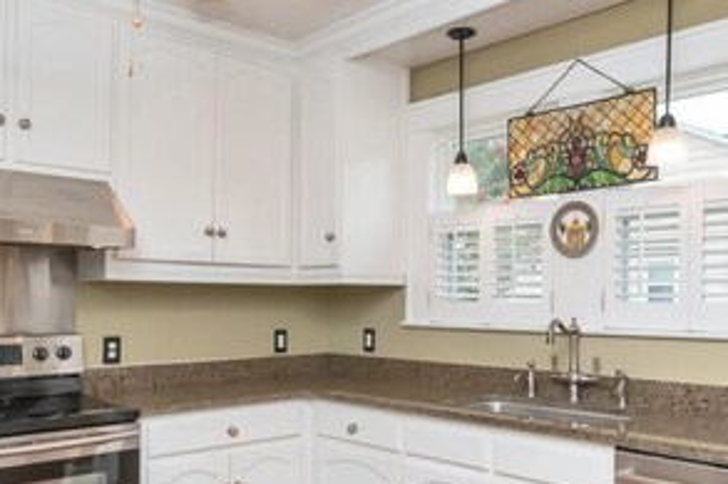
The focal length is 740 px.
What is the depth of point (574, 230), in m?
2.98
